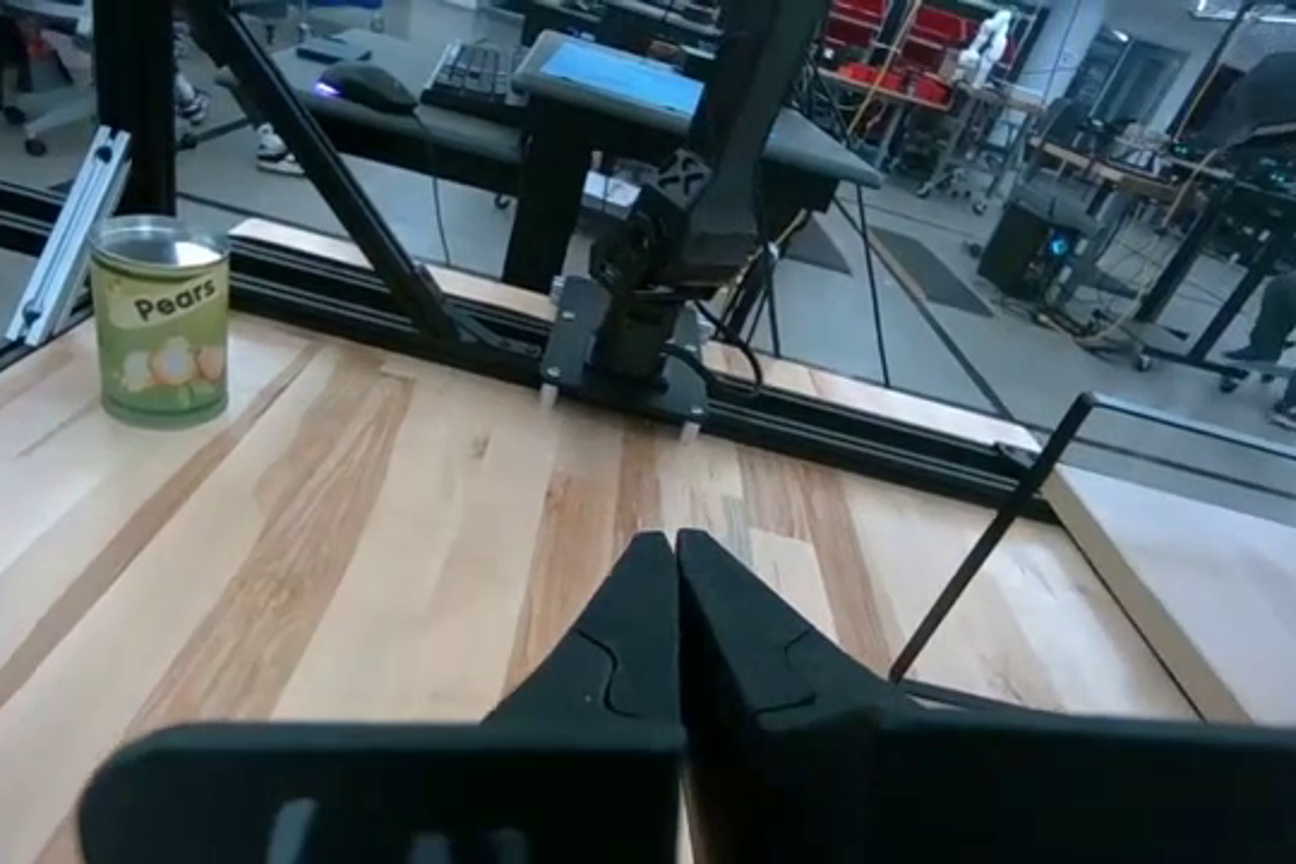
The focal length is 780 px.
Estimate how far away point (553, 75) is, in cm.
91.7
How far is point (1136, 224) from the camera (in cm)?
405.5
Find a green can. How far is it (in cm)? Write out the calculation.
Pixel: (159, 260)
Edge pixels: (160, 217), (160, 426)
Apparent span = 426 - 217 = 209 px
Actual span: about 11.6 cm
Distance from the camera = focal length * actual span / apparent span = 780 * 11.6 / 209 = 43.3 cm
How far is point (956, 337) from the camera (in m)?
3.644
